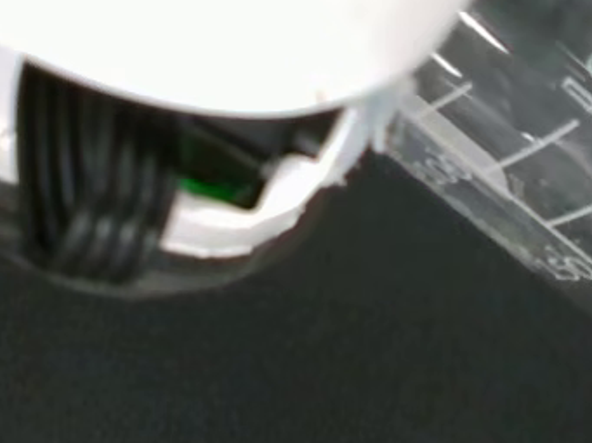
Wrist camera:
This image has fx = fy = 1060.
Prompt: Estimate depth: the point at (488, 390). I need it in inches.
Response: Roughly 11.3 in from the viewpoint.

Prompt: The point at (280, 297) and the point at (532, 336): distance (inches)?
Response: Estimated: 2.9 in.

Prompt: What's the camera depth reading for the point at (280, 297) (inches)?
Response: I'd estimate 10.5 in.

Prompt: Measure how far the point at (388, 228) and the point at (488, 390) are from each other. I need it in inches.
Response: Looks like 2.1 in.

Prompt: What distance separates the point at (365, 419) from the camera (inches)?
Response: Somewhere near 10.8 in.

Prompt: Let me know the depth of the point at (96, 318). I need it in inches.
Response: Estimated at 9.7 in.

